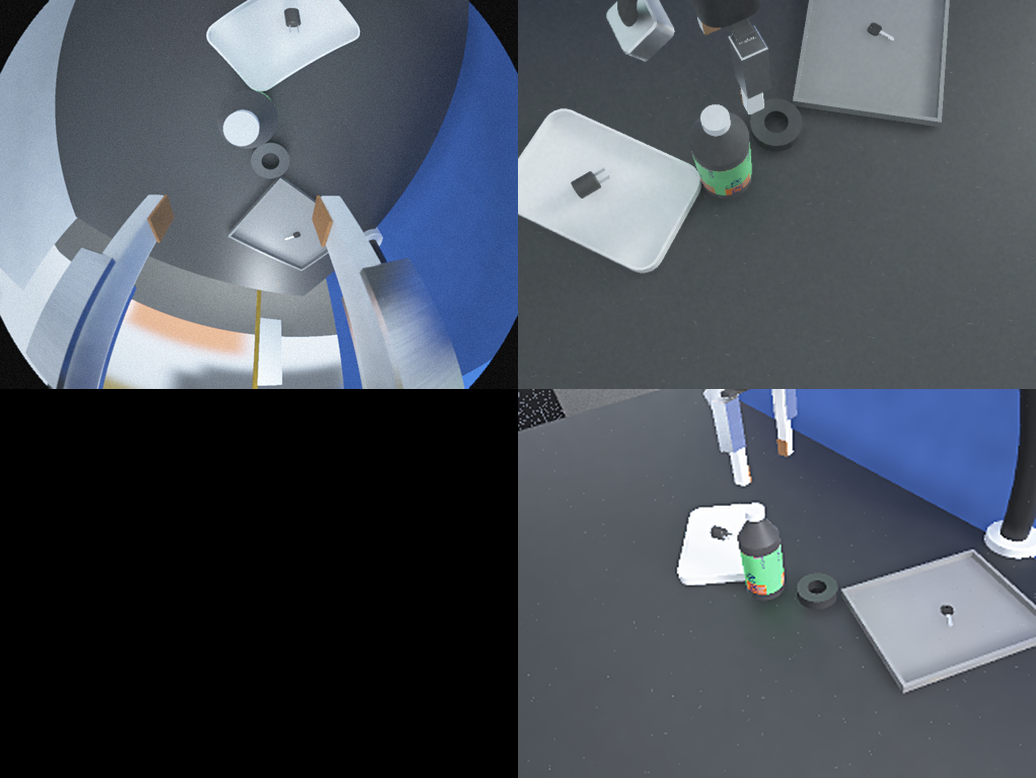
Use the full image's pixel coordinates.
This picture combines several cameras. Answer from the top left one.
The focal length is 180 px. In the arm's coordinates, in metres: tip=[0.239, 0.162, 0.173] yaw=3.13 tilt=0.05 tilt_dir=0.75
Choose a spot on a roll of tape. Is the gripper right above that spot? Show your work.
Roll of tape: at (273, 168)
Spot straight below the gripper: (252, 145)
Gap right in the picture ≈ 0.029 m
Gap up in the picture ≈ -0.077 m
Picture right, in the arm's axes = (cos(yaw), sin(yaw)) = (cos(3.13), sin(3.13)) = (-1.000, 0.012)
Picture up, in the arm's axes = (-sin(yaw), cos(yaw)) = (-0.012, -1.000)
Move = gap right * picture right + gap up * picture up = 0.029 * (-1.000, 0.012) + (-0.077) * (-0.012, -1.000) = (-0.028, 0.077) m
Target = tip + move = (0.239, 0.162) + (-0.028, 0.077) = (0.211, 0.239) m
Length of the move = sqrt((-0.028)^2 + 0.077^2) = 0.082 m
Lined up (within 0.02 m)? 0.082 >= 0.02, so no
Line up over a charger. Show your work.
Charger: at (292, 18)
Spot straight below the gripper: (252, 145)
Gap right in the picture ≈ 0.051 m
Gap up in the picture ≈ 0.186 m
Picture right, in the arm's axes = (cos(yaw), sin(yaw)) = (cos(3.13), sin(3.13)) = (-1.000, 0.012)
Picture up, in the arm's axes = (-sin(yaw), cos(yaw)) = (-0.012, -1.000)
Move = gap right * picture right + gap up * picture up = 0.051 * (-1.000, 0.012) + 0.186 * (-0.012, -1.000) = (-0.053, -0.185) m
Target = tip + move = (0.239, 0.162) + (-0.053, -0.185) = (0.186, -0.023) m
Length of the move = sqrt((-0.053)^2 + (-0.185)^2) = 0.192 m
Lined up to begin with (within 0.02 m)? 0.192 >= 0.02, so no
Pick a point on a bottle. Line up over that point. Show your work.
Bottle: at (245, 122)
Spot straight below the gripper: (252, 145)
Gap right in the picture ≈ -0.003 m
Gap up in the picture ≈ 0.032 m
Picture right, in the arm's axes = (cos(yaw), sin(yaw)) = (cos(3.13), sin(3.13)) = (-1.000, 0.012)
Picture up, in the arm's axes = (-sin(yaw), cos(yaw)) = (-0.012, -1.000)
Move = gap right * picture right + gap up * picture up = -0.003 * (-1.000, 0.012) + 0.032 * (-0.012, -1.000) = (0.003, -0.032) m
Target = tip + move = (0.239, 0.162) + (0.003, -0.032) = (0.242, 0.130) m
Length of the move = sqrt(0.003^2 + (-0.032)^2) = 0.032 m
Lined up to begin with (within 0.02 m)? 0.032 >= 0.02, so no
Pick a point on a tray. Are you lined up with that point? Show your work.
Tray: at (272, 41)
Spot straight below the gripper: (252, 145)
Gap right in the picture ≈ 0.022 m
Gap up in the picture ≈ 0.149 m
Picture right, in the arm's axes = (cos(yaw), sin(yaw)) = (cos(3.13), sin(3.13)) = (-1.000, 0.012)
Picture up, in the arm's axes = (-sin(yaw), cos(yaw)) = (-0.012, -1.000)
Move = gap right * picture right + gap up * picture up = 0.022 * (-1.000, 0.012) + 0.149 * (-0.012, -1.000) = (-0.024, -0.149) m
Target = tip + move = (0.239, 0.162) + (-0.024, -0.149) = (0.215, 0.013) m
Length of the move = sqrt((-0.024)^2 + (-0.149)^2) = 0.151 m
Lined up (within 0.02 m)? 0.151 >= 0.02, so no
